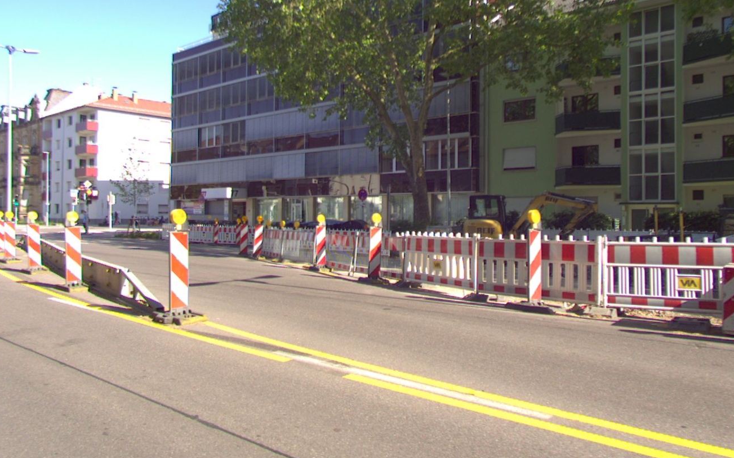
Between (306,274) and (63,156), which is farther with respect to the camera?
(63,156)

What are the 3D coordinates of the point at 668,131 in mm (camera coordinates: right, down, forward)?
(16027, -5040, 29751)

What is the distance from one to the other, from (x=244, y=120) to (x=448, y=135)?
20156 mm

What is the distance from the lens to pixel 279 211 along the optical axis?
45.3m

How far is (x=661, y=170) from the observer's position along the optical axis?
106 feet

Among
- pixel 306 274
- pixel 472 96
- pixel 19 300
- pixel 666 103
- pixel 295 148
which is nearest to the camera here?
pixel 19 300

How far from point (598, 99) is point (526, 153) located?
464cm

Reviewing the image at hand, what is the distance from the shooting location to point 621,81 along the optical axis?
28.3m

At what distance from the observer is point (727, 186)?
26.4 metres

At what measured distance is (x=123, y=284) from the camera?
945 cm

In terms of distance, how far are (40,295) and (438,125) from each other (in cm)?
2764

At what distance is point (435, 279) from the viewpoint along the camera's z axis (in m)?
10.7

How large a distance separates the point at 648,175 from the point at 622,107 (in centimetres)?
361

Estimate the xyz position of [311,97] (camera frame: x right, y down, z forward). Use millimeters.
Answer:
(-2877, -6640, 28837)

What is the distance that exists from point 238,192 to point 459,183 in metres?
20.5

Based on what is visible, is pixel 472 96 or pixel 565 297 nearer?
pixel 565 297

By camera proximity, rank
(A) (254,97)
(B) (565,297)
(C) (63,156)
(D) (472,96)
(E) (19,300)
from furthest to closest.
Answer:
(C) (63,156) → (A) (254,97) → (D) (472,96) → (E) (19,300) → (B) (565,297)

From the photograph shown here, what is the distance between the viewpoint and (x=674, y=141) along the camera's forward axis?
31.4m

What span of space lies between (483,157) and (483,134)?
1.34 meters

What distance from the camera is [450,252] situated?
10.4 metres

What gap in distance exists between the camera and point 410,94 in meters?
30.4

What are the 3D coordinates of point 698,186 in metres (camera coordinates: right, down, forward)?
(16.01, -1.99, 27.15)

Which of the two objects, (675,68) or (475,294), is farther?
(675,68)
